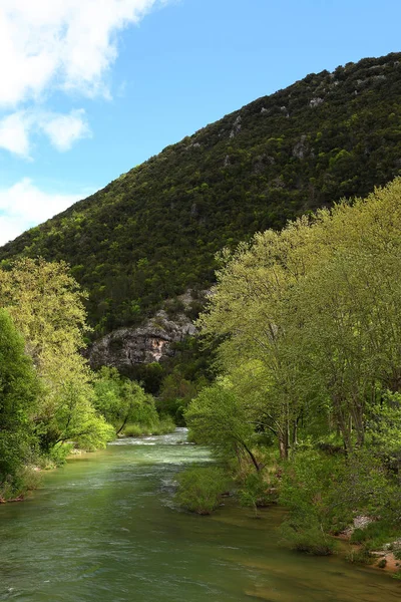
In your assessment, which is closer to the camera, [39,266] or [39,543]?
[39,543]

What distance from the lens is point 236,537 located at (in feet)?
65.6

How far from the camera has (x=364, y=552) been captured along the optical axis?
1702 centimetres

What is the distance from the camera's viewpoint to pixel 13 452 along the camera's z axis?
26.2 m

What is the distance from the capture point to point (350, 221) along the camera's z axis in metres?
27.8

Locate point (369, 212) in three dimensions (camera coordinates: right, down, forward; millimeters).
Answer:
(9324, -4897, 27250)

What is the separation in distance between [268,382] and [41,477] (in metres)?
15.8

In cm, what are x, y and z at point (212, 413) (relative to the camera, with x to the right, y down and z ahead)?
(67, 655, 2866)

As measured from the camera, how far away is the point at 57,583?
47.4ft

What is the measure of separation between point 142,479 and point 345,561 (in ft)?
67.7

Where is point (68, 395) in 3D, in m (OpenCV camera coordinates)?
(-10.89, 7.83, 40.78)

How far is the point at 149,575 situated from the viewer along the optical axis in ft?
50.2

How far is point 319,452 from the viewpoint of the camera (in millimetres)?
27344

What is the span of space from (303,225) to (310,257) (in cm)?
503

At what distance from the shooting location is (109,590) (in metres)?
14.0

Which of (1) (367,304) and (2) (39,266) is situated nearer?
(1) (367,304)

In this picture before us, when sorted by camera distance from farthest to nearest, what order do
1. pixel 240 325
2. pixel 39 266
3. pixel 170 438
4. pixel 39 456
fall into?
pixel 170 438, pixel 39 266, pixel 39 456, pixel 240 325

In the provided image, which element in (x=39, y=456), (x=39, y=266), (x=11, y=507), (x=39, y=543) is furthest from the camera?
(x=39, y=266)

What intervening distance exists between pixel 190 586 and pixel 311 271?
51.8 feet

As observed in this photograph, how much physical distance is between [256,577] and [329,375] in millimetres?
8152

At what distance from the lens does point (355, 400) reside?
19875mm

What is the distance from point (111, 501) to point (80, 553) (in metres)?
9.69
